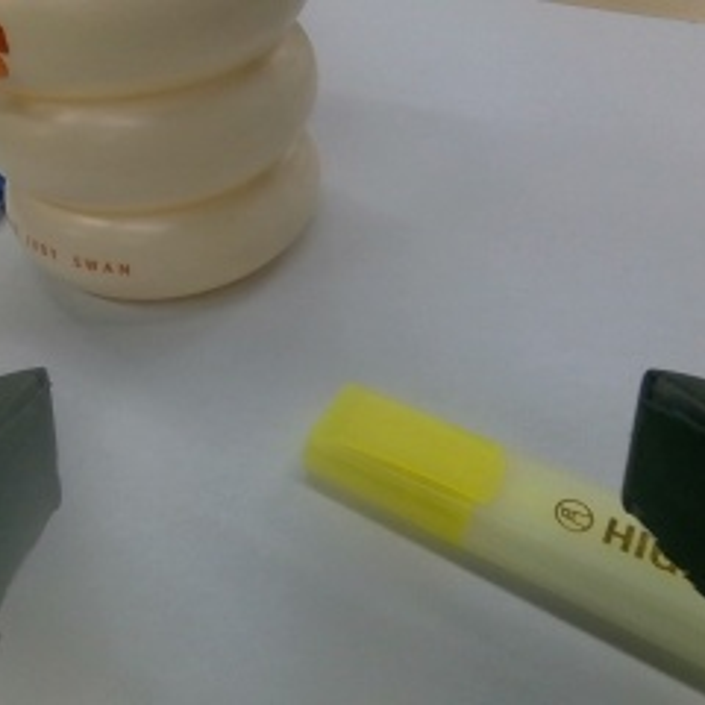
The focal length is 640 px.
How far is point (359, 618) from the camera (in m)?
0.129
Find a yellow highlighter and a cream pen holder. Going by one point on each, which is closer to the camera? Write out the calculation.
Yellow highlighter: pixel (527, 521), depth ≈ 12.7 cm
Cream pen holder: pixel (142, 98), depth ≈ 15.2 cm
Depths: 12.7 < 15.2
Closer to the camera: yellow highlighter
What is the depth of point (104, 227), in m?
0.174
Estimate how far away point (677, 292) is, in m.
0.188
